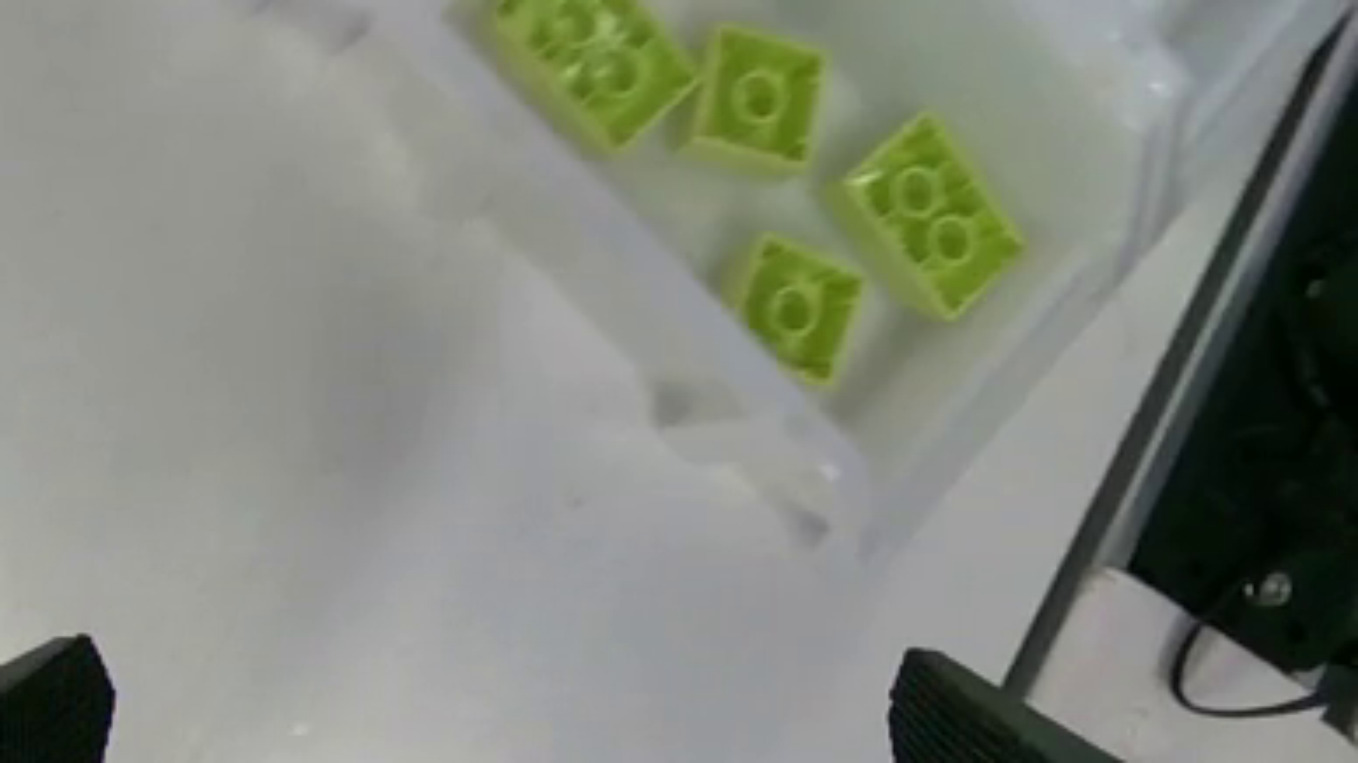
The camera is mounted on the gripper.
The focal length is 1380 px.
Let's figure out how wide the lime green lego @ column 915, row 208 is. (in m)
0.048 m

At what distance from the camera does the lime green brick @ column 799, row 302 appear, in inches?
14.0 in

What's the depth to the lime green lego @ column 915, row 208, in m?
0.365 m

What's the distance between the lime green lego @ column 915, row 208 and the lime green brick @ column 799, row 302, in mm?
43 mm

